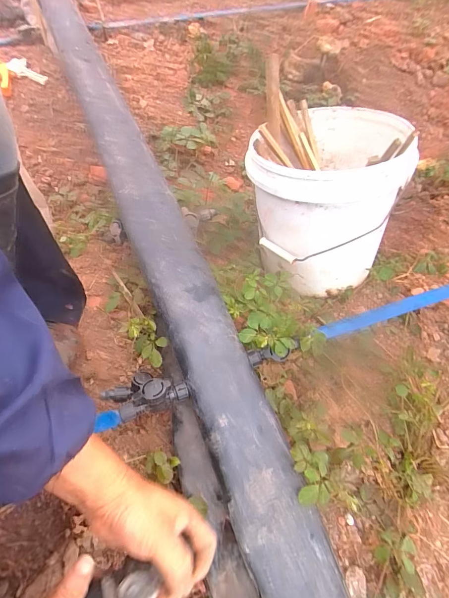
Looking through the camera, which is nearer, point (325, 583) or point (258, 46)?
point (325, 583)

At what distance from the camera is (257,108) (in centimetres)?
90.9

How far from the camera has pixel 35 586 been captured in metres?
0.380

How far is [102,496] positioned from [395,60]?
4.550 feet

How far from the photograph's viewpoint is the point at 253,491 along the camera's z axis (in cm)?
36.9

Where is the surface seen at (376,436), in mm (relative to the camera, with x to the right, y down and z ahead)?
(237, 214, 507)

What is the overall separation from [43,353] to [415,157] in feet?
1.771

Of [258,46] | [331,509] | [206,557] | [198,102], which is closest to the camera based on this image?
[206,557]

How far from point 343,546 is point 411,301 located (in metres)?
0.354

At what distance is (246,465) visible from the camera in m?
0.380

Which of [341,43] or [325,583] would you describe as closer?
[325,583]

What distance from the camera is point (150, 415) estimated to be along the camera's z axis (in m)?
0.493

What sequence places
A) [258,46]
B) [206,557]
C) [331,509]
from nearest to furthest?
[206,557]
[331,509]
[258,46]

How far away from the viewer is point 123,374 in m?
0.516

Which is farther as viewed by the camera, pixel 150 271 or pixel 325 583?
pixel 150 271

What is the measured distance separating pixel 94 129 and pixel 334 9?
1045mm

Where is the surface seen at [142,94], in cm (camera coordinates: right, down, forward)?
(-22.6, -56.5, 90.0)

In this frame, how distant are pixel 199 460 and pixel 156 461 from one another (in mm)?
67

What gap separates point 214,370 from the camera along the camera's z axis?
1.382ft

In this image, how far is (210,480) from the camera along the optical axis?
42.1 cm

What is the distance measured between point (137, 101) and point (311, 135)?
50.9cm

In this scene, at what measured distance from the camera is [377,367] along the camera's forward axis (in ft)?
1.828

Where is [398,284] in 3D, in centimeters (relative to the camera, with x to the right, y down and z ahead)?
(34.1, -2.8, 63.9)
